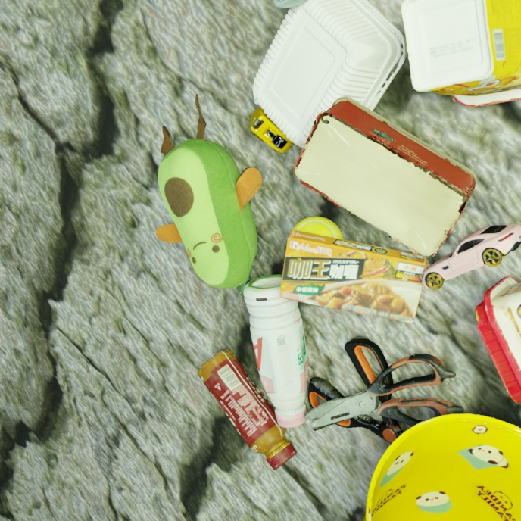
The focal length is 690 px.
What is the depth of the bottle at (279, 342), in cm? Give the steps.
Endpoints: (267, 275), (294, 427)
Physical size ~ 19.7 cm
Apparent size = sqrt((294 - 267)**2 + (427 - 275)**2) = 154 px
Distance from the camera = focal length * physical size / apparent size = 690 * 19.7 / 154 = 88.3 cm
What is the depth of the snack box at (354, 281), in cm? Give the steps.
Endpoints: (284, 263), (422, 290)
Physical size ~ 15.5 cm
Apparent size = sqrt((422 - 284)**2 + (290 - 263)**2) = 141 px
Distance from the camera = focal length * physical size / apparent size = 690 * 15.5 / 141 = 75.9 cm
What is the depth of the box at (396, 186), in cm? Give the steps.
Endpoints: (311, 131), (458, 219)
Physical size ~ 17.0 cm
Apparent size = sqrt((458 - 311)**2 + (219 - 131)**2) = 171 px
Distance from the camera = focal length * physical size / apparent size = 690 * 17.0 / 171 = 68.6 cm
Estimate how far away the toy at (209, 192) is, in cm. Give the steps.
Endpoints: (195, 97), (234, 287)
Physical size ~ 24.5 cm
Apparent size = sqrt((234 - 195)**2 + (287 - 97)**2) = 194 px
Distance from the camera = focal length * physical size / apparent size = 690 * 24.5 / 194 = 87.1 cm
